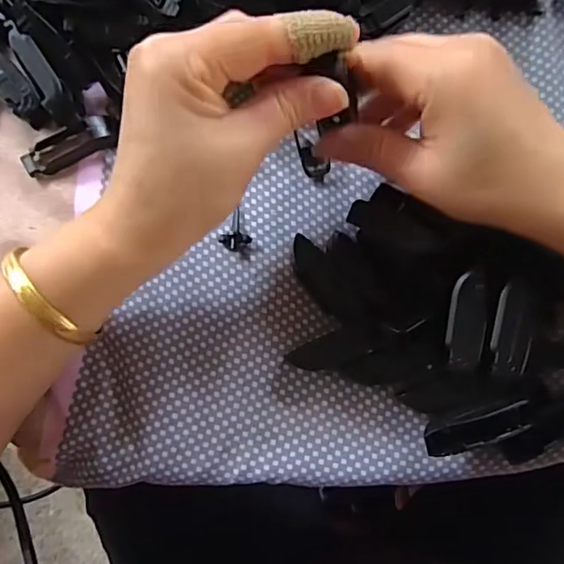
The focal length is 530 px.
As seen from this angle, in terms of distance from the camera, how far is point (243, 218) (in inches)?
11.75

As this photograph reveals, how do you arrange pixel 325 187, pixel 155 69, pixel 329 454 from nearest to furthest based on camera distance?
pixel 155 69 → pixel 329 454 → pixel 325 187

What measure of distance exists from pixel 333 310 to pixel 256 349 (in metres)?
0.048

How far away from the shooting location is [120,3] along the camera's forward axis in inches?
11.34

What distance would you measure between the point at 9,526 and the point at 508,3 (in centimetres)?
115.5

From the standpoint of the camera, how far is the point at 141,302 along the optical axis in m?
0.288

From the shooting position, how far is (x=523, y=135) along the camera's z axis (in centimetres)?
21.2

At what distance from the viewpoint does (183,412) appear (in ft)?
0.913

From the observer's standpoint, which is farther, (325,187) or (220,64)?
(325,187)

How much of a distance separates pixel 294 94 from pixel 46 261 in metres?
0.122

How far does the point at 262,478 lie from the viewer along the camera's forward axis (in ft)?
0.906

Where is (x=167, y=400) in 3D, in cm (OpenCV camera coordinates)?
(-6.1, 6.4, 27.8)

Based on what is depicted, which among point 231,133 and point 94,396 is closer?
point 231,133

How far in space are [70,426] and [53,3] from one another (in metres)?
0.220

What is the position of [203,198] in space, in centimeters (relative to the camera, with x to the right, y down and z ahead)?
(-3.1, -3.3, 21.3)

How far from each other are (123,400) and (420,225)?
0.184m

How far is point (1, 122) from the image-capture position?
306 mm

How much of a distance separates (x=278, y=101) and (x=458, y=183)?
3.14 inches

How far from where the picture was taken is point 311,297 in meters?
0.291

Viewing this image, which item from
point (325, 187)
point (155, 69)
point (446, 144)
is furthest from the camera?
point (325, 187)

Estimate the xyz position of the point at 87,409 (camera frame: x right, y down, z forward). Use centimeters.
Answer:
(-10.4, 6.8, 27.7)

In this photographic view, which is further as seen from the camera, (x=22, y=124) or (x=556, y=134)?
(x=22, y=124)

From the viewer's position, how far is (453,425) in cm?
25.2
